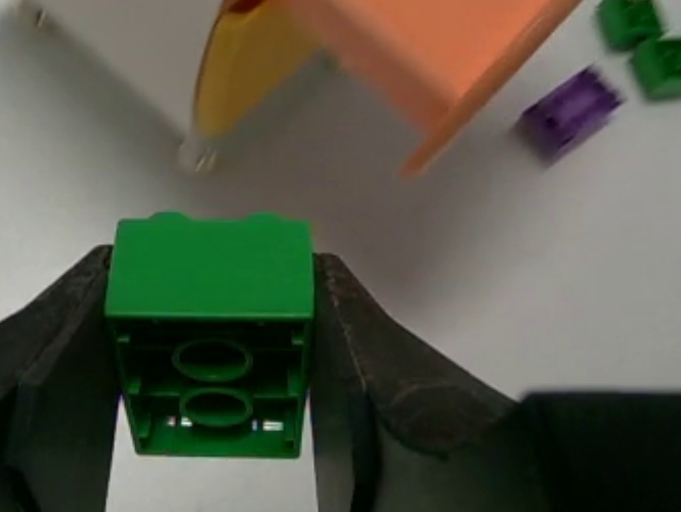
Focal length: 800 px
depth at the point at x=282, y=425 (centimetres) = 15.7
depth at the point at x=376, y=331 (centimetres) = 10.4
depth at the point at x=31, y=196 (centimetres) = 40.0
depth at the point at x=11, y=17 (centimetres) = 42.9
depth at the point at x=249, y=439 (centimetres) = 15.9
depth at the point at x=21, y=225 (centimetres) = 39.4
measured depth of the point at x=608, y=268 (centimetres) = 47.9
